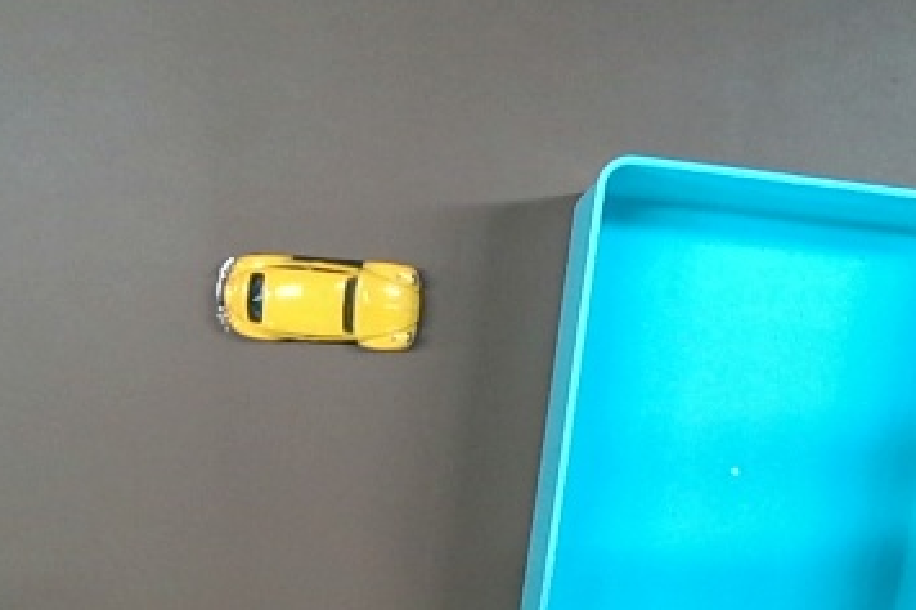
A ruler laid along the car would read about 111 millimetres.
To grasp the car, the gripper must open about 42 millimetres.
From the viewpoint of this photo, the bin is 469 millimetres away.
